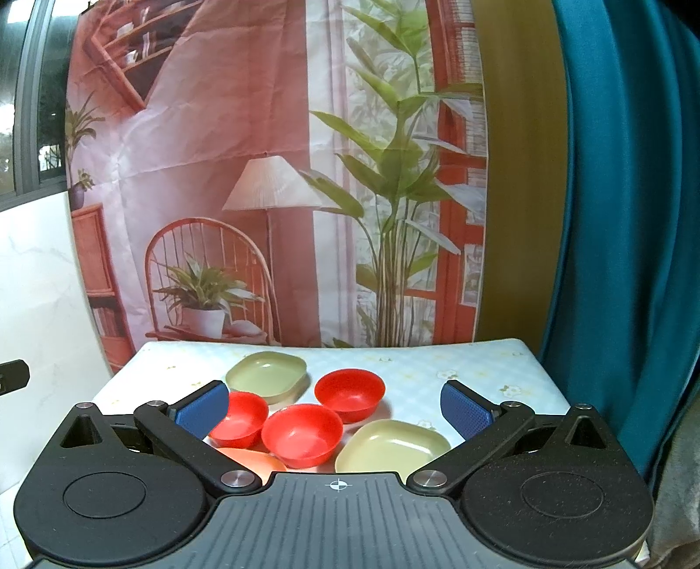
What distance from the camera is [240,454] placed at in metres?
0.42

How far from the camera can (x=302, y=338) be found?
863mm

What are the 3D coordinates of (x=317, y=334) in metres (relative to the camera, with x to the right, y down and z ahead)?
(-0.049, 0.073, 0.853)

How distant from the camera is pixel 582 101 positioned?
46.9 centimetres

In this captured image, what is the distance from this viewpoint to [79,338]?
3.334 feet

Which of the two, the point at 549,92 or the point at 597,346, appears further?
the point at 549,92

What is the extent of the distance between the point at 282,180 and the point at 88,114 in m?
0.73

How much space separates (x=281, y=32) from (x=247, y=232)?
50.9cm

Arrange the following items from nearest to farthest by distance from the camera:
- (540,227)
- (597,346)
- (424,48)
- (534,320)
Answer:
1. (597,346)
2. (424,48)
3. (540,227)
4. (534,320)

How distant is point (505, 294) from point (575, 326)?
210 mm

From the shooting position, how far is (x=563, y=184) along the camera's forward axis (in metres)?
0.64

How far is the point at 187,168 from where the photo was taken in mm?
717

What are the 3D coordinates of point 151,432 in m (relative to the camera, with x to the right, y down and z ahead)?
(-0.046, 0.031, 0.068)

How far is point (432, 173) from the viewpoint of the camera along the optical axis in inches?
25.60

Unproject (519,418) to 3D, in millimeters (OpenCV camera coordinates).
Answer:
(50, 31, 76)

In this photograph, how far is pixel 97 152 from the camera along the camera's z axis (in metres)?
0.72

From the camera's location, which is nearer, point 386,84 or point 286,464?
point 286,464

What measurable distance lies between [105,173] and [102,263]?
0.29 metres

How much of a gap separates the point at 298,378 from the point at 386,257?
335mm

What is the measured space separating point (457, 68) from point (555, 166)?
0.34 m

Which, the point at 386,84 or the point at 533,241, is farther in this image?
the point at 533,241

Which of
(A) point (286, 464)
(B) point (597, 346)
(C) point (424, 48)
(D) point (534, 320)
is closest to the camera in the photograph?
(A) point (286, 464)

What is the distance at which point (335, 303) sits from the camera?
0.81m
